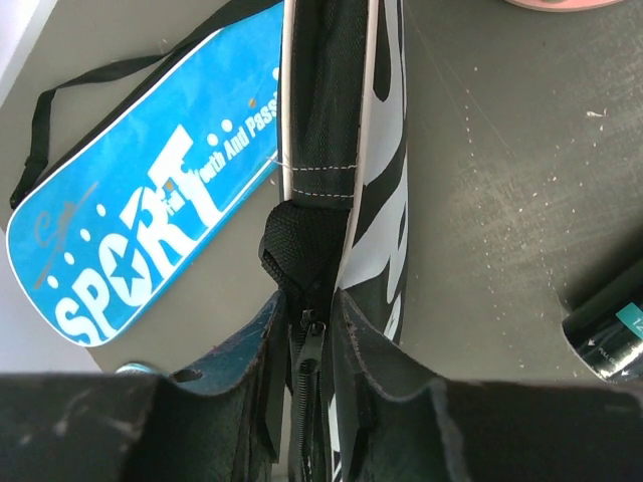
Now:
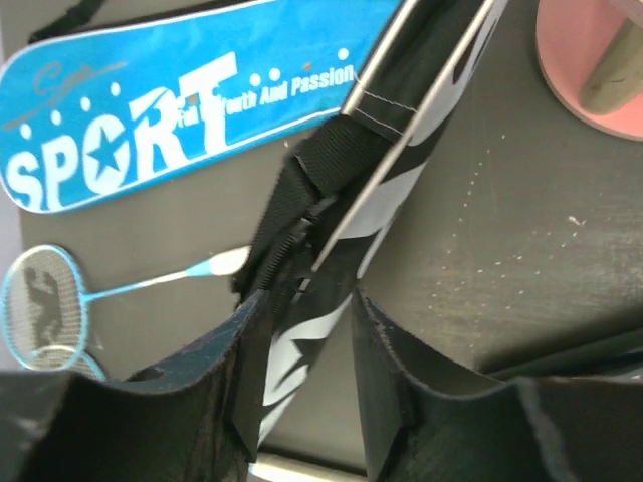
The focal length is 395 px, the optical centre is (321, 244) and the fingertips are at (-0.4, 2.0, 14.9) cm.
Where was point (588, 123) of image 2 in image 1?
[557, 11]
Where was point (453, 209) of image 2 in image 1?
[462, 163]
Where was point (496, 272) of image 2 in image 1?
[538, 203]
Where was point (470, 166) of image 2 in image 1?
[457, 113]
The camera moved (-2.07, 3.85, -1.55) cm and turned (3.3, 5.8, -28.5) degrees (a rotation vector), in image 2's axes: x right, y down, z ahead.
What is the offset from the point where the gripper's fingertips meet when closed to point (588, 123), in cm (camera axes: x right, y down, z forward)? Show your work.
In image 1: (557, 11)
Lens distortion: small
Corrected for the turn = (557, 11) rotated by (-3.3, -5.8, 28.5) degrees = (571, 171)
Shift in y = 171 - 123 = 48 px
Pixels from centre = 171 - 244 = -73 px
Depth = (focal length × move down - pixels from centre × move ahead) / shift = (395 × 3.85 - (-73) × (-1.55)) / 48 = (1520.75 - 113.15) / 48 = 1407.6 / 48 = 29.3 cm
Right of the camera ≈ 20.1 cm
Down from the camera ≈ -9.2 cm
Offset = (right, down, depth) - fingertips = (20.1, -9.2, 29.3) - (-0.4, 2.0, 14.9) = (20.5, -11.2, 14.4) cm
Between the fingers? no
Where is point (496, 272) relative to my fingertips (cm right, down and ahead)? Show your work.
In image 1: (538, 203)
Lens distortion: small
Corrected for the turn = (538, 203) rotated by (-3.3, -5.8, 28.5) degrees = (479, 320)
Shift in y = 320 - 272 = 48 px
Pixels from centre = 320 - 244 = 76 px
Depth = (focal length × move down - pixels from centre × move ahead) / shift = (395 × 3.85 - 76 × (-1.55)) / 48 = (1520.75 - (-117.8)) / 48 = 1638.55 / 48 = 34.1 cm
Right of the camera ≈ 15.3 cm
Down from the camera ≈ 2.5 cm
Offset = (right, down, depth) - fingertips = (15.3, 2.5, 34.1) - (-0.4, 2.0, 14.9) = (15.7, 0.5, 19.2) cm
Between the fingers? no
